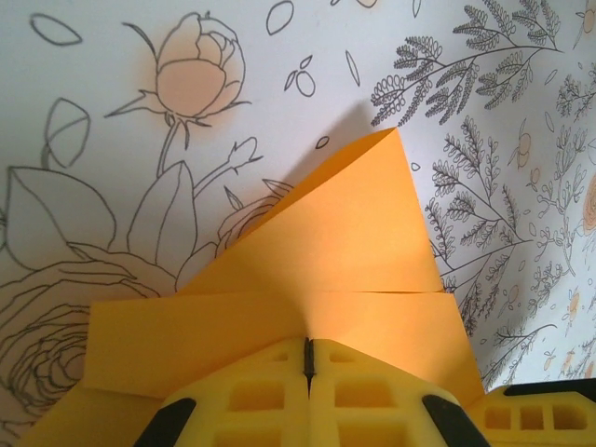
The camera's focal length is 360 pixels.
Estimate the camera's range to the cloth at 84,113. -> 57 millimeters
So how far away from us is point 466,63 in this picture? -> 111 millimeters
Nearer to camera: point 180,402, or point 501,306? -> Point 180,402
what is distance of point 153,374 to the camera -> 70 millimeters
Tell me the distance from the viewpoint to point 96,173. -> 60 millimeters
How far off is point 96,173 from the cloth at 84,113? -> 10 millimeters
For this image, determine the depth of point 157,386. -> 71 millimeters
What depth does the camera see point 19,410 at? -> 60 millimeters
